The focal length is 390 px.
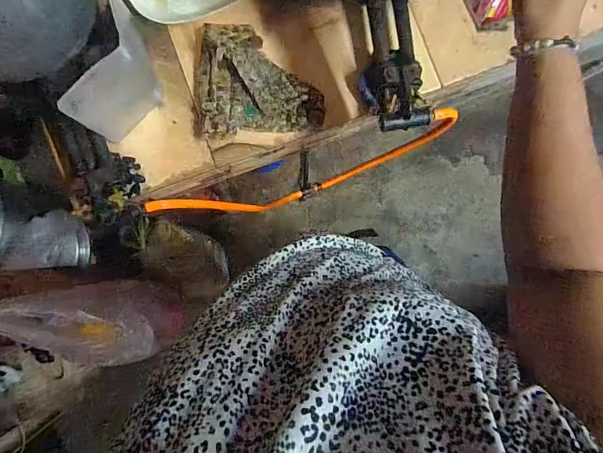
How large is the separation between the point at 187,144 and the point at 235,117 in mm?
99

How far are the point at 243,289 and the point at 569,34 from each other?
0.371 m

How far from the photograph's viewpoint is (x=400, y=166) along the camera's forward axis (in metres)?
1.466

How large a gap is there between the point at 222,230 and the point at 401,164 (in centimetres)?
70.4

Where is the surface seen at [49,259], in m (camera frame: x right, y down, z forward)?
(-0.574, 0.074, 0.892)

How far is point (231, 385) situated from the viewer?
0.282 meters

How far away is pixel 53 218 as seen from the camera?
88.1 centimetres

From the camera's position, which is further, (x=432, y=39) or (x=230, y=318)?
(x=432, y=39)

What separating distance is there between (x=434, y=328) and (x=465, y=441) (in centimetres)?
8.7

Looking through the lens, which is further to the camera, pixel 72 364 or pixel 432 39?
pixel 72 364

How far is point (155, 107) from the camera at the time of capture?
2.130ft

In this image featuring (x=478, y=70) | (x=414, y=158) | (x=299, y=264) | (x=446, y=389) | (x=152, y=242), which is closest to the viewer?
(x=446, y=389)

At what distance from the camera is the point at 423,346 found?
0.277 metres

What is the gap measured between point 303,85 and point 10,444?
1.249 meters

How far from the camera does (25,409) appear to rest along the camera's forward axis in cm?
113.0

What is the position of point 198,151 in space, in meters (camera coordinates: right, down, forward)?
(-0.176, -0.127, 0.665)

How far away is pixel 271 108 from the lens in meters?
0.632

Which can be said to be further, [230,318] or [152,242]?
[152,242]

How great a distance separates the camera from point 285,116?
644mm

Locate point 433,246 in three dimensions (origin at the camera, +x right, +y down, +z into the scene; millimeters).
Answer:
(483, 73, 1436)

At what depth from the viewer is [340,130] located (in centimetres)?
68.5

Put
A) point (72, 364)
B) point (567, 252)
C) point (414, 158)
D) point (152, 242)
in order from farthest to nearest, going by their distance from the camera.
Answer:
point (414, 158) > point (72, 364) > point (152, 242) > point (567, 252)

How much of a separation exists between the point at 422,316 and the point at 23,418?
1.305m
